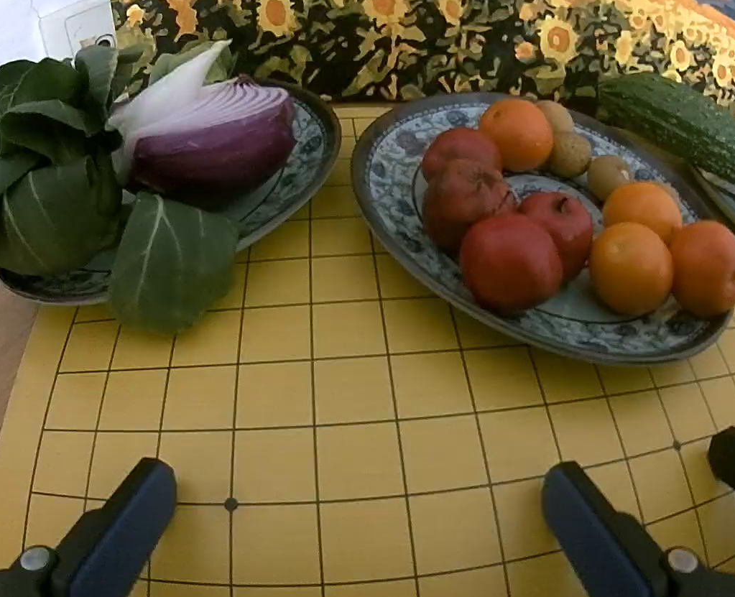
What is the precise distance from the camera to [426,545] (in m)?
0.100

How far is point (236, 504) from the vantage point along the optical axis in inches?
4.15

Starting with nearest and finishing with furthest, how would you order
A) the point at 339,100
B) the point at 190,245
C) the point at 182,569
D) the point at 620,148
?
the point at 182,569
the point at 190,245
the point at 620,148
the point at 339,100

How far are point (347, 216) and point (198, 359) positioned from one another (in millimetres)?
84

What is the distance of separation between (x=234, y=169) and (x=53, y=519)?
0.419 ft

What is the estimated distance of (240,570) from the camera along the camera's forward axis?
94 mm

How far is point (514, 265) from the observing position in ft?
0.388

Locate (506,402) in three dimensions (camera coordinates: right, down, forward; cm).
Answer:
(4.3, 3.1, 12.7)

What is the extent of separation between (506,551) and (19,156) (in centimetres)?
18.5

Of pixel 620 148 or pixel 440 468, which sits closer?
pixel 440 468

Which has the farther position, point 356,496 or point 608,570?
point 356,496

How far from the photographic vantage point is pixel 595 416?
0.124 meters

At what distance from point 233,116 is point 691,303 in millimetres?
171

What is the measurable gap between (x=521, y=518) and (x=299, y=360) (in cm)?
8.2

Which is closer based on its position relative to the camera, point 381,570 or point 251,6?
point 381,570

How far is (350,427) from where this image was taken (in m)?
0.122

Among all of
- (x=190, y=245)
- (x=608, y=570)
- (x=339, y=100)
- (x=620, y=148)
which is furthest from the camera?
(x=339, y=100)

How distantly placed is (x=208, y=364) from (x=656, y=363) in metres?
0.142

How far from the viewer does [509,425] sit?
0.123 meters

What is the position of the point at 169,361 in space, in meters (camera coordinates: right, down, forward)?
(-0.065, 0.020, 0.133)

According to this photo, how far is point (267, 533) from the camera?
101 mm

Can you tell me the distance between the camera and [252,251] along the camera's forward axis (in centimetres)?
16.7

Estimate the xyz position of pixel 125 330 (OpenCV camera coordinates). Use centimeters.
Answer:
(-8.7, 1.0, 14.1)
